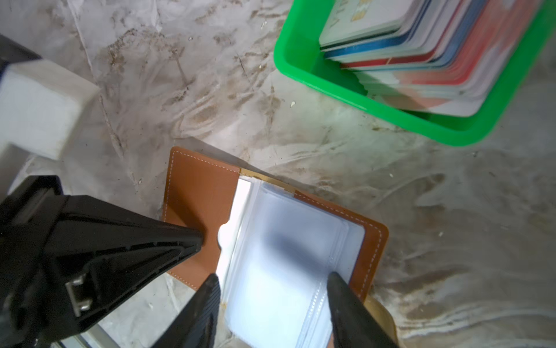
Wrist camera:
Compared with the fingertips, the green tray at [296, 69] sits off to the side by 1.2 centimeters right.
For a straight-on approach to the credit cards at [421, 60], shift the end effector 6.4 centimeters right and 9.0 centimeters up.
Measured along the approach axis, the fingertips are short of the card holder at [198, 196] by 6.8 centimeters.
